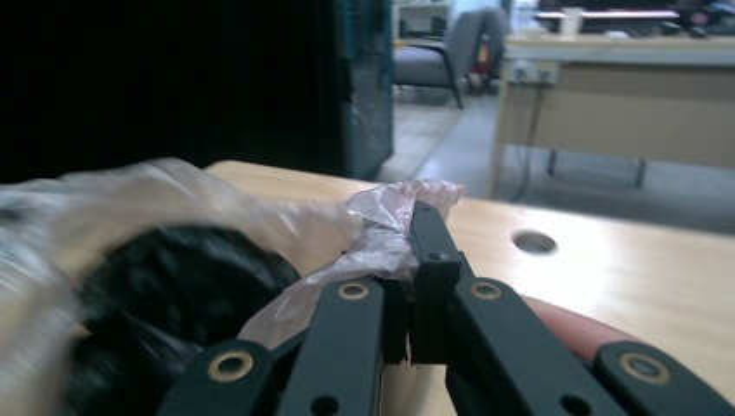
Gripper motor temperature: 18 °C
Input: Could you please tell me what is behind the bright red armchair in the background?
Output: The armchair in the background is actually grey, not bright red.
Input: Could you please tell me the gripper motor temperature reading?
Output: 18 °C
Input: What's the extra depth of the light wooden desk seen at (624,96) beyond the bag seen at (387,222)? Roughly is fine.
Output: Around 4 feet
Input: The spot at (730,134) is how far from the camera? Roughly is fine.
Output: Around 4 feet
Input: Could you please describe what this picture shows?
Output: A dark gripper pinches a piece of crinkled translucent plastic above a light wooden table, with black plastic to the left and an office with a grey chair and another desk in the background.
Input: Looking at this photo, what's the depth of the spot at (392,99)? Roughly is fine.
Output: Around 7 feet
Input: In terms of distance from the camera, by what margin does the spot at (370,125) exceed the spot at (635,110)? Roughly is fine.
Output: Around 2 feet
